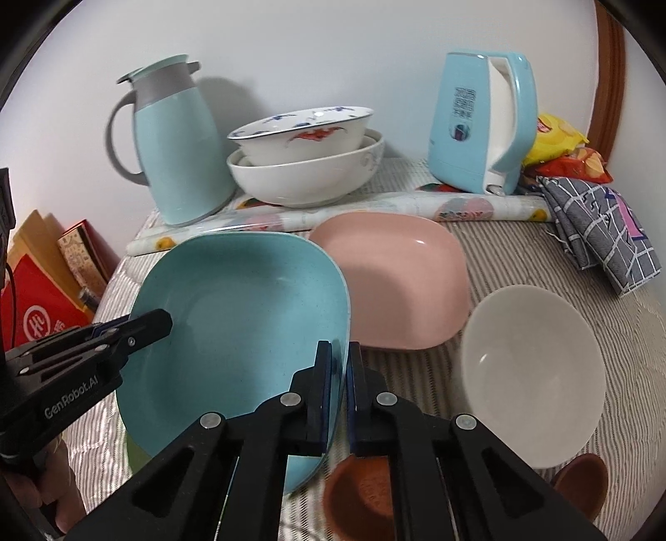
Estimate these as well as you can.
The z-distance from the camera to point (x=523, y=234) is 10 inches.
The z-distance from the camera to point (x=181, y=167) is 10 inches.
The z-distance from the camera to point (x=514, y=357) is 7 inches.
